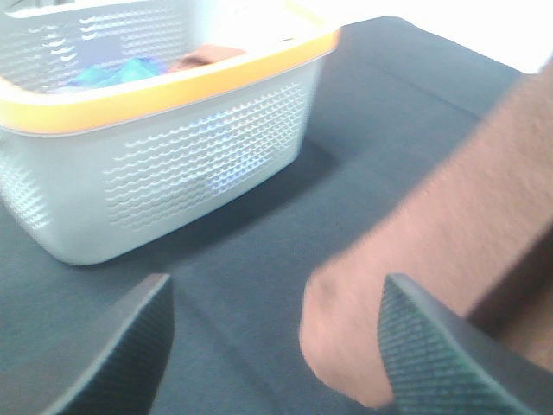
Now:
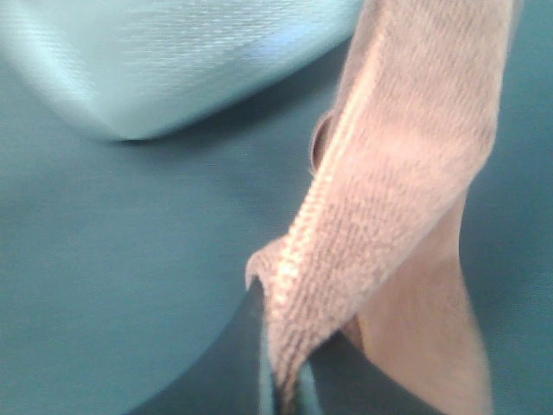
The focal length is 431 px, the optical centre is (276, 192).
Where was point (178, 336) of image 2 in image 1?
out of view
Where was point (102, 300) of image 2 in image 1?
out of view
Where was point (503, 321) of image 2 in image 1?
out of view
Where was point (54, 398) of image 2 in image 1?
out of view
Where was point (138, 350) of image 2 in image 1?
out of view
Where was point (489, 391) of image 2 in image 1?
out of view
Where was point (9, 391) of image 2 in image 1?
out of view
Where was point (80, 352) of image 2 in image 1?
out of view
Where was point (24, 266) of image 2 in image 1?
out of view
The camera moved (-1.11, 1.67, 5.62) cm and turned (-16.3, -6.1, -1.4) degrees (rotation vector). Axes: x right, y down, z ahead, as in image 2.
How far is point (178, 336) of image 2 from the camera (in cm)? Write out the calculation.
In image 1: out of view, so can't triangulate
Depth by eye ≈ 28.5 cm
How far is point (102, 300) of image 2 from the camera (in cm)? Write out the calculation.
In image 1: out of view, so can't triangulate
Depth by eye ≈ 29.2 cm
